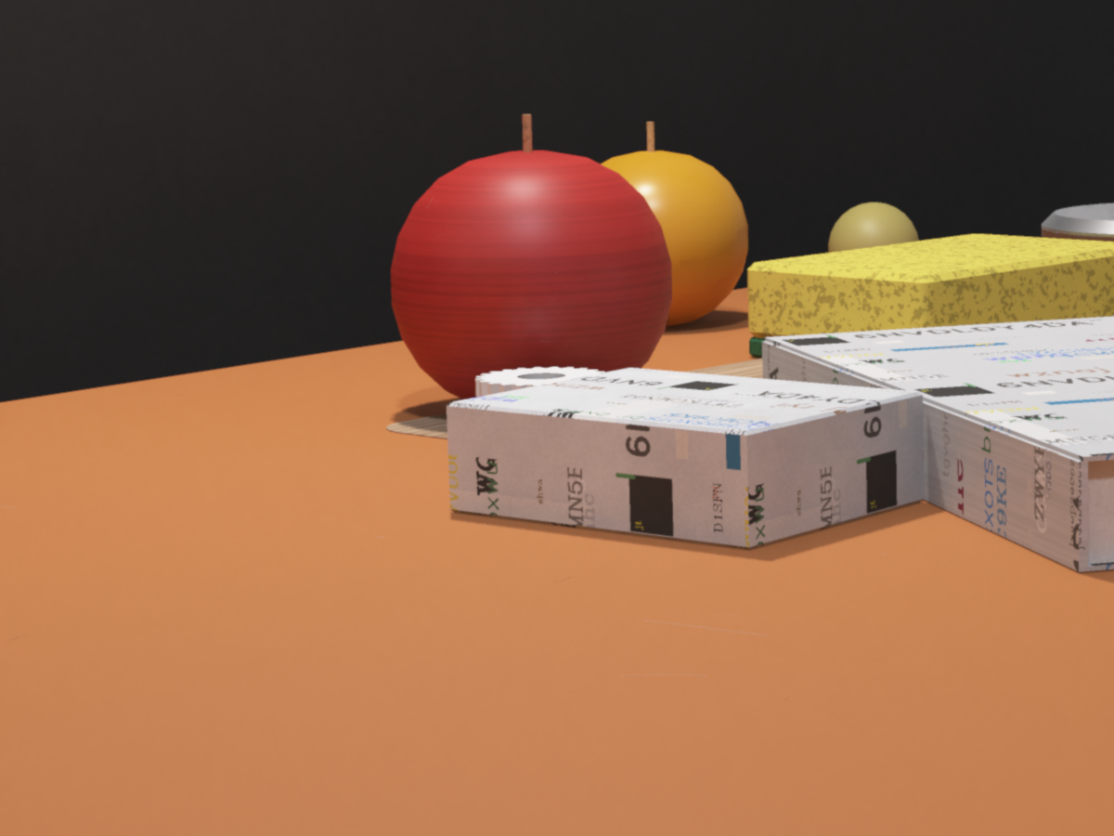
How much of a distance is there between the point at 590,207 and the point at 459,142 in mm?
464

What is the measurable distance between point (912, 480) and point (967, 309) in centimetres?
22.6

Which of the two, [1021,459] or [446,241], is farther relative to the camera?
[446,241]

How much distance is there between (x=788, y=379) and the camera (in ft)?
2.581

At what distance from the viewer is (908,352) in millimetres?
769

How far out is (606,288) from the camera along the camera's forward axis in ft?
2.654

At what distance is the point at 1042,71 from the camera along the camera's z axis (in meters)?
1.574

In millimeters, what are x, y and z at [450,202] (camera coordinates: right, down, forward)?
(-29, -58, 817)

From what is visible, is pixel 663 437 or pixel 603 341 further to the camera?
pixel 603 341

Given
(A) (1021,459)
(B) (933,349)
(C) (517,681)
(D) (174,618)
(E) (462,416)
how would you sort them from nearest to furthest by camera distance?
(C) (517,681), (D) (174,618), (A) (1021,459), (E) (462,416), (B) (933,349)

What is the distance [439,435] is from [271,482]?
76mm

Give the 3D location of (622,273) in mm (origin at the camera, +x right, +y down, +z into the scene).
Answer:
(18, -39, 811)

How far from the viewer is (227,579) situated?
0.629 m

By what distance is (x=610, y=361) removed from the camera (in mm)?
819

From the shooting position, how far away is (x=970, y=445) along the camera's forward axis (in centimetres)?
66.3

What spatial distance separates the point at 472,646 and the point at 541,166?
0.282 metres

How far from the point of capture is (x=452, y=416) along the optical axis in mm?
692
